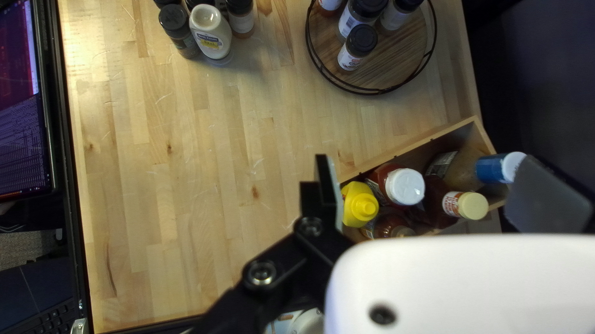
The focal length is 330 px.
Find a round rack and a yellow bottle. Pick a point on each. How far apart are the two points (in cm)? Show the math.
Round rack: at (399, 57), depth ≈ 60.7 cm
Yellow bottle: at (360, 203), depth ≈ 45.9 cm
Difference across the image ≈ 27.6 cm
Depth difference = 60.7 - 45.9 = 14.8 cm
Distance = sqrt(difference across the image^2 + depth difference^2) = sqrt(27.6^2 + 14.8^2) = 31.3 cm
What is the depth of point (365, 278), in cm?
8.1
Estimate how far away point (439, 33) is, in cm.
64.5
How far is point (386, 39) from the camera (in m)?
0.61
